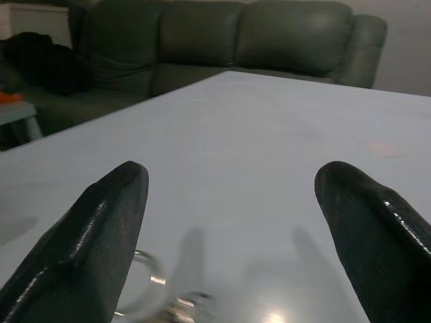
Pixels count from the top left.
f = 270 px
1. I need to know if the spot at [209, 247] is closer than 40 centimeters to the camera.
Yes.
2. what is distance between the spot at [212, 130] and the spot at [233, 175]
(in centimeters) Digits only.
12.7
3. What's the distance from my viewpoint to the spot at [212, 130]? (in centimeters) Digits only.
39.2
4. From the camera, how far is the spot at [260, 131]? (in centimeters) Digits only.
39.8
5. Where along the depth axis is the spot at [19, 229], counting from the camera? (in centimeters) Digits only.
19.7
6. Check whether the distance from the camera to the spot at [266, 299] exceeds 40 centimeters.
No.
